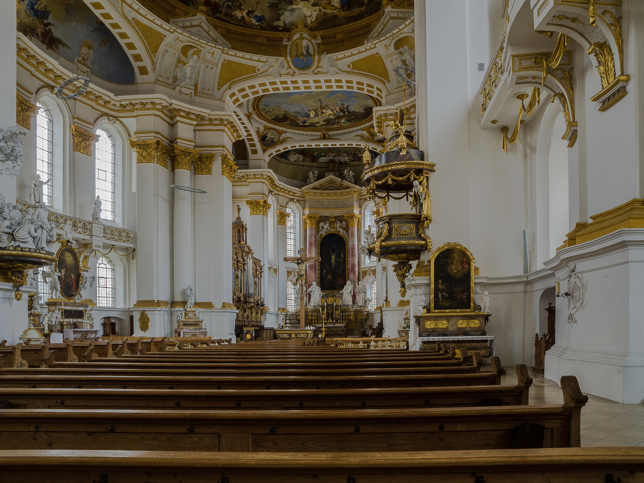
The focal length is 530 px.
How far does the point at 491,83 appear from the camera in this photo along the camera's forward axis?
33.6 ft

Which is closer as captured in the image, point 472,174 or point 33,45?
point 472,174

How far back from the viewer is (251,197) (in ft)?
89.8

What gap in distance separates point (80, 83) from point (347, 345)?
12.0 meters

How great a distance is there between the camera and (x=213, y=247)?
805 inches

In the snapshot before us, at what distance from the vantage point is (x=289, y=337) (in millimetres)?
22969

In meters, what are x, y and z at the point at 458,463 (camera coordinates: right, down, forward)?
(0.44, 0.72, 1.73)

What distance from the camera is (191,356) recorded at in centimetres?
724

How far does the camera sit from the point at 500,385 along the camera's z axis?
3.34 m

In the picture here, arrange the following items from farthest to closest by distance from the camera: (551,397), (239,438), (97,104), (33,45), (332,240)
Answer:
(332,240), (97,104), (33,45), (551,397), (239,438)

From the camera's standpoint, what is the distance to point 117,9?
57.9ft

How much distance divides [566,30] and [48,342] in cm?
1022

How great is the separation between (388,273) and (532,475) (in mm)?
16826

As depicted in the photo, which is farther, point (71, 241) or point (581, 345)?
point (71, 241)

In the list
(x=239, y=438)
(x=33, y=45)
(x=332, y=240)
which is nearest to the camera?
(x=239, y=438)

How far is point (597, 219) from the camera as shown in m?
6.06

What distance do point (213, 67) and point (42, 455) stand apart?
20783 millimetres

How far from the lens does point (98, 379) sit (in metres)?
4.20

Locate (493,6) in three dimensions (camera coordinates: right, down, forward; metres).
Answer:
(3.70, -5.07, 11.49)

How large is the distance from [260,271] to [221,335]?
761cm

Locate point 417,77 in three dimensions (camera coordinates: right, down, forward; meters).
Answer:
(2.38, -4.11, 13.38)

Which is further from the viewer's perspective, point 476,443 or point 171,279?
point 171,279

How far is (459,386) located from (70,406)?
2.58 meters
